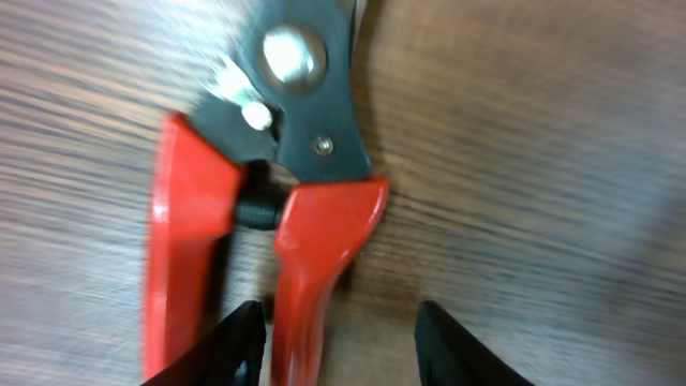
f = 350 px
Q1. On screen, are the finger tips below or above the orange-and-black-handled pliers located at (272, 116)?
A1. Below

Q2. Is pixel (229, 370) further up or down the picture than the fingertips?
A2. Down

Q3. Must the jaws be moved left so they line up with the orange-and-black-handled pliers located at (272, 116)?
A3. Yes

